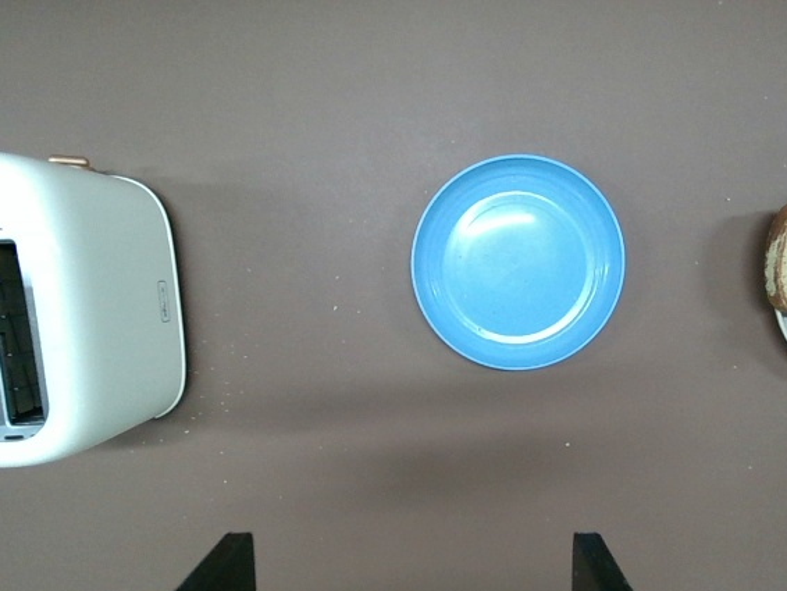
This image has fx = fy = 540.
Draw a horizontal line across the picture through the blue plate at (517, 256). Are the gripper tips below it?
Yes.
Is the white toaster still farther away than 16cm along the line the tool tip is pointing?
yes
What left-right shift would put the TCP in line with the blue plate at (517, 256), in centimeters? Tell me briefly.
7.5cm right, more or less.
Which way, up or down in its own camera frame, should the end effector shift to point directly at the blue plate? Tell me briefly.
Up, in the camera frame.
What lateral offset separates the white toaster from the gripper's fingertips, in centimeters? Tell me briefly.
Looks like 25.0cm left.
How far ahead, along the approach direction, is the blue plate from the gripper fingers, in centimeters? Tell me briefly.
Around 36.0cm to go.
